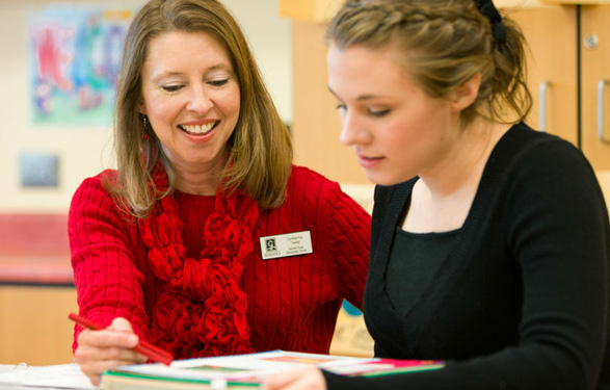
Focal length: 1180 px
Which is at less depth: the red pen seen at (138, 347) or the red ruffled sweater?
Closer: the red pen
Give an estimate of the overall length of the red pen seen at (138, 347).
Maybe 0.13 metres.
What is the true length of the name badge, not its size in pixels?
Looks like 0.08 metres.
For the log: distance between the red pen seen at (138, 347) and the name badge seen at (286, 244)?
Best guess: 0.43 metres.
